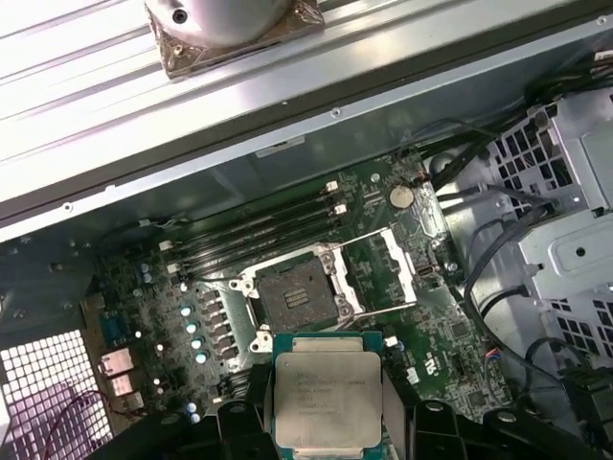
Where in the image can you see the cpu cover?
(405,266)

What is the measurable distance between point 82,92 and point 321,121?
298mm

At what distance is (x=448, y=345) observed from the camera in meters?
0.32

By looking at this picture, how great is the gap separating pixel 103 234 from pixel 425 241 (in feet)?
0.84

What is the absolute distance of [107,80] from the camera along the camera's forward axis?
36.5cm

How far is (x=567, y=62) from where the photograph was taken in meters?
0.25

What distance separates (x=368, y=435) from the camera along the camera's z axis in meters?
0.15

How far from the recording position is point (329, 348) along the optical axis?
0.517ft

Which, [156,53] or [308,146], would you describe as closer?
[308,146]

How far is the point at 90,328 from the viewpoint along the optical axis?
30.1 cm

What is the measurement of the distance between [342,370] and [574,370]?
0.21m

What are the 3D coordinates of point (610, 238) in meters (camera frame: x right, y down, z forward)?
(0.198, 0.002, 0.242)

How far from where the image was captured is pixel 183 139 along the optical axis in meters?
0.18

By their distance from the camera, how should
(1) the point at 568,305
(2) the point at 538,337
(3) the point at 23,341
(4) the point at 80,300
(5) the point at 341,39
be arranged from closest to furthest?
(3) the point at 23,341 < (4) the point at 80,300 < (1) the point at 568,305 < (2) the point at 538,337 < (5) the point at 341,39

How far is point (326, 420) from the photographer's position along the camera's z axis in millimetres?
151

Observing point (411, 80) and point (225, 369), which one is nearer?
point (411, 80)

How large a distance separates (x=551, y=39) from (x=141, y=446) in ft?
0.78

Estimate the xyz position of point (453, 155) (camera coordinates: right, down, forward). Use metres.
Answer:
(0.137, -0.072, 0.346)
